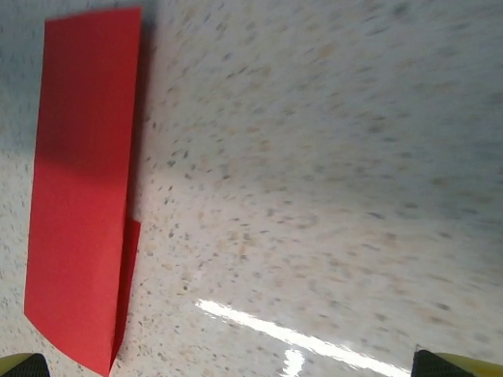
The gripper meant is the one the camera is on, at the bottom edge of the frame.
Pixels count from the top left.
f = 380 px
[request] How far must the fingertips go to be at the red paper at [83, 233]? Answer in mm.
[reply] Around 149 mm, I'd say.
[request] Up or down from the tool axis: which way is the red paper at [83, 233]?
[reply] You'd move down.
